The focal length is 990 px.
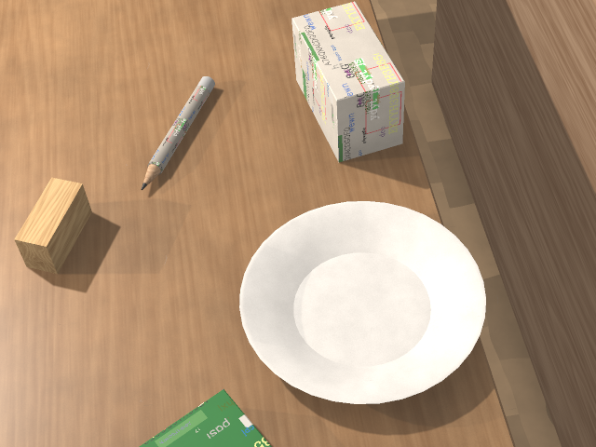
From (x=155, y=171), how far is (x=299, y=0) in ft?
0.90

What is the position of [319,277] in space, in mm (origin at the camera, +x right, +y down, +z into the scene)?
(18, 44, 794)

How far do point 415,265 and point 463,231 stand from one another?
106.1cm

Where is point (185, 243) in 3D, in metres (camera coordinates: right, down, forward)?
(-0.094, 0.017, 0.829)

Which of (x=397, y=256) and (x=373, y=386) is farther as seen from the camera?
(x=397, y=256)

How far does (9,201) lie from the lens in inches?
34.23

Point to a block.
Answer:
(53, 225)

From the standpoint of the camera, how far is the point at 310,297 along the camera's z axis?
30.81 inches

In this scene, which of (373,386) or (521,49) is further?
(521,49)

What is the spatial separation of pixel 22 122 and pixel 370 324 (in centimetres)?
39.7

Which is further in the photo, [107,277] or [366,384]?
[107,277]

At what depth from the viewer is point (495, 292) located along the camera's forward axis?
1.74 metres

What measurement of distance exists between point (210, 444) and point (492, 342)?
1.07 meters

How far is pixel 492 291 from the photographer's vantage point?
1.75 metres

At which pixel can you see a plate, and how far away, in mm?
(362,303), 777 mm

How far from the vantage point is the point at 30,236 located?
0.80m

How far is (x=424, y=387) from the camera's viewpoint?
2.321 feet

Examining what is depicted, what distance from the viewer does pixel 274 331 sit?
0.76 meters

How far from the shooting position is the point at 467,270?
0.77 m
